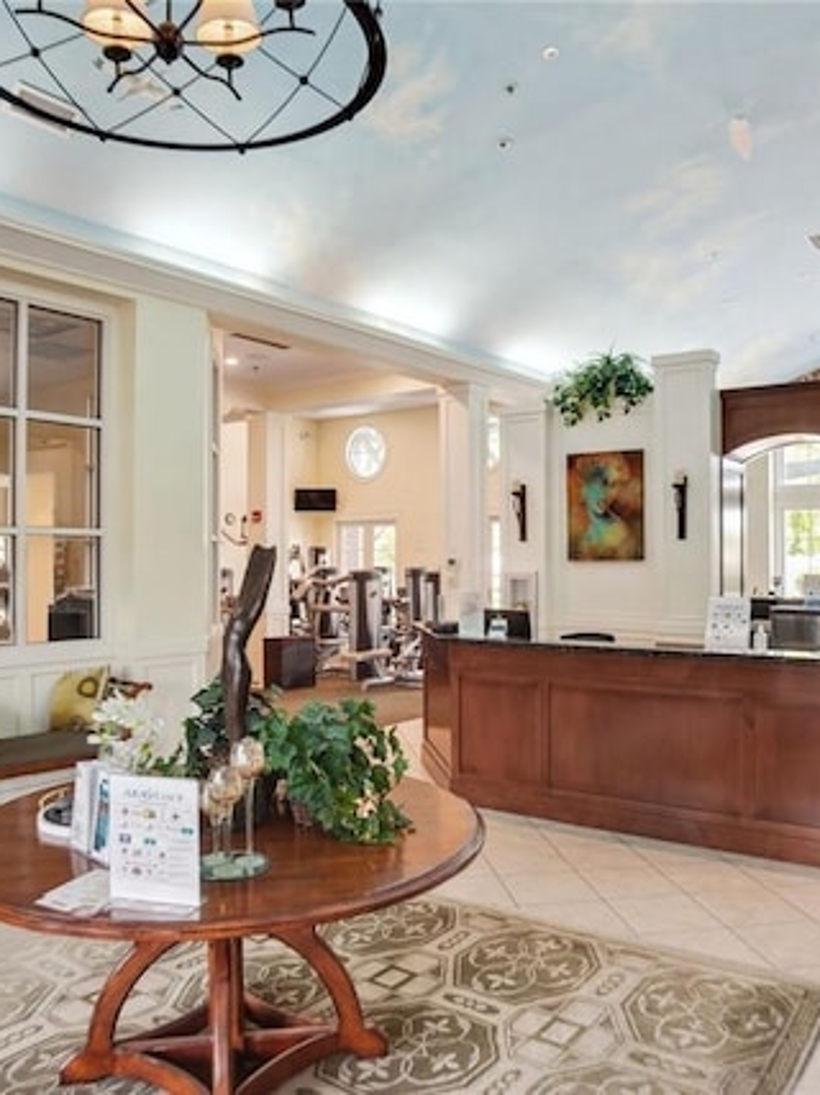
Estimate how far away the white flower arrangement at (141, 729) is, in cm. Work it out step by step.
Opposite edges: (89, 742), (178, 742)
Actual span ≈ 23.0 cm
Span in the image = 178 - 89 = 89 px
Focal length ≈ 860 px
Depth = focal length · actual span / span in the image = 860 · 23.0 / 89 = 222.2 cm
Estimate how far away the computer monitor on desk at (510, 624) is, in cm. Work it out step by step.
Opposite edges: (483, 625), (531, 625)
Actual span ≈ 28.9 cm
Span in the image = 531 - 483 = 48 px
Depth = focal length · actual span / span in the image = 860 · 28.9 / 48 = 517.8 cm
